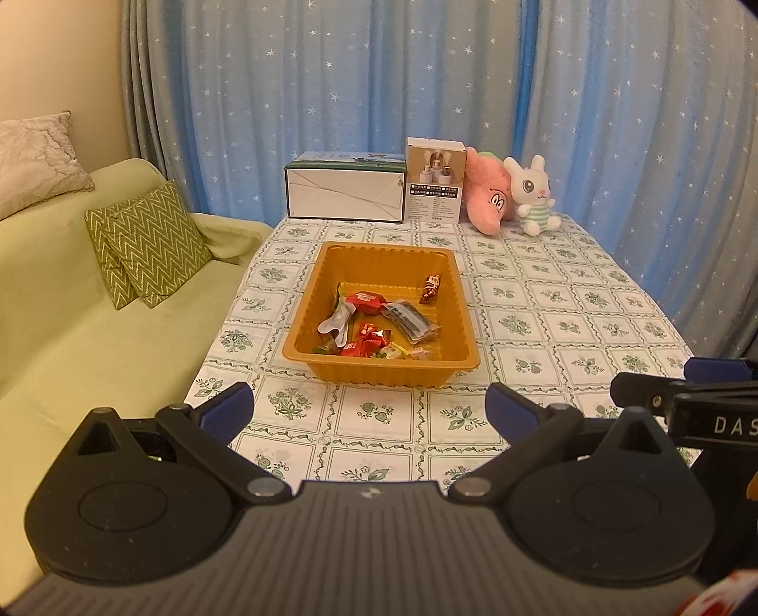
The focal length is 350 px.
Please state where the white rabbit is relative to the camera as three numbers (x, y, z) in inches, using axes x forward, y left, z up.
Answer:
[28.5, -14.5, 10.3]
Estimate where the pink plush is relative to the camera in 3D, returning x, y, z in inches with axes x forward, y left, z up.
Answer:
[30.3, -10.8, 9.1]
